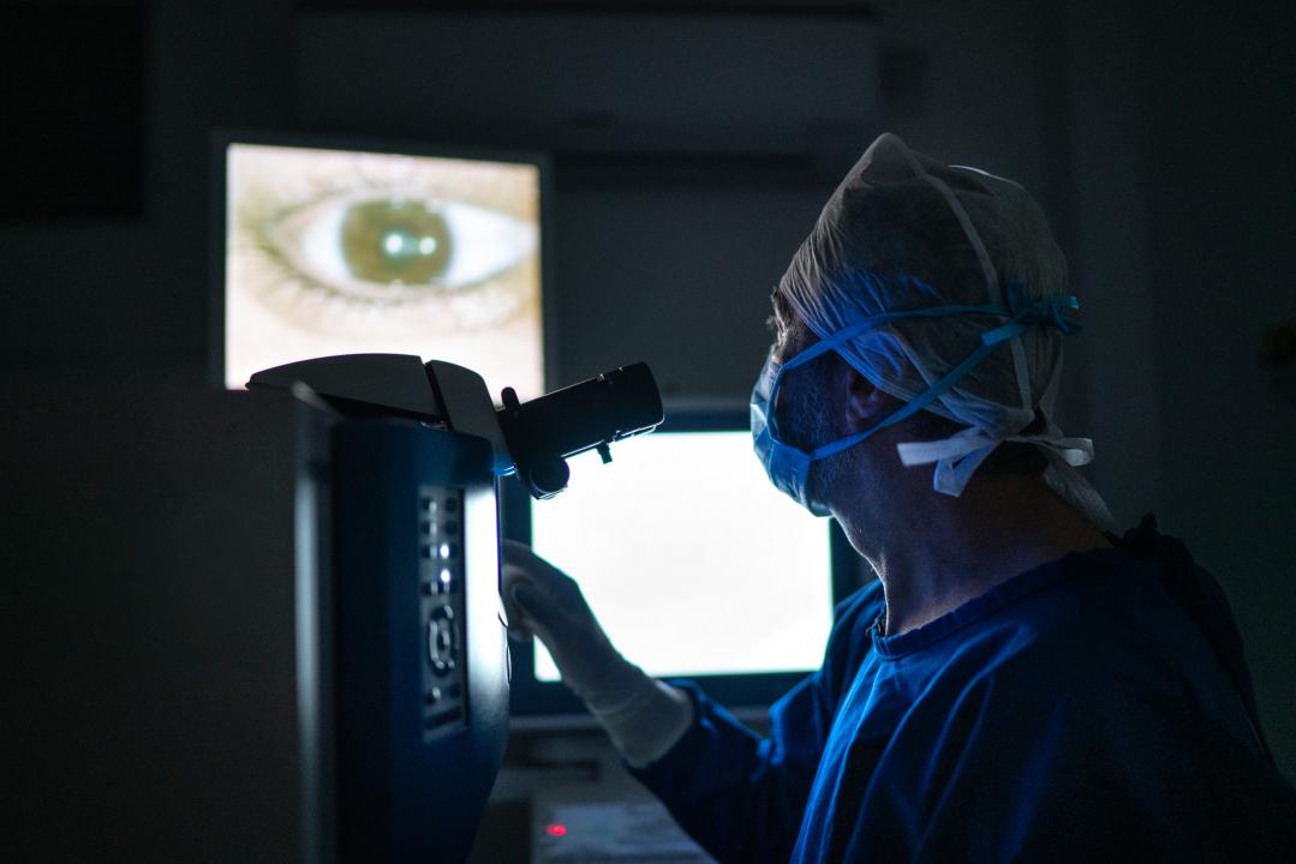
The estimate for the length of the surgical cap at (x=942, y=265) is 0.31 m.
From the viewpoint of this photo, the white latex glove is 1.27 m away.
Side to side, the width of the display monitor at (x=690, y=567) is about 0.34 m.
